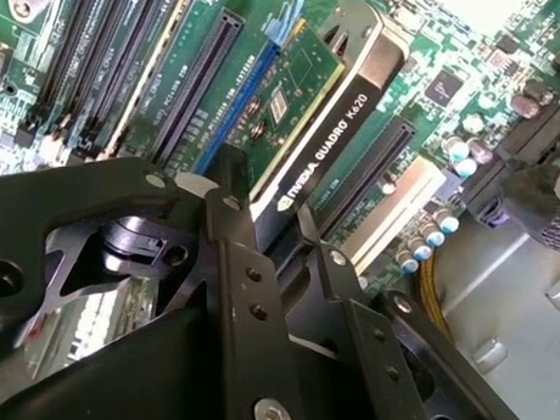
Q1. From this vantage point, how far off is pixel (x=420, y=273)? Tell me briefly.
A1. 239 millimeters.

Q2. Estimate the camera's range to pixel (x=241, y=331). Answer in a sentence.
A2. The depth is 76 millimeters.

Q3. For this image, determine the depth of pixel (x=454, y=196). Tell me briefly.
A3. Depth: 224 millimeters.

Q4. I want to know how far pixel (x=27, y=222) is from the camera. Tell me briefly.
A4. Around 74 millimeters.

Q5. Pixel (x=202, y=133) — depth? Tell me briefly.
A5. About 197 millimeters.

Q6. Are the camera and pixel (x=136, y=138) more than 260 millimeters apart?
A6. nope

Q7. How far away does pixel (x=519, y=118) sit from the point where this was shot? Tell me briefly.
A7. About 206 millimeters from the camera.

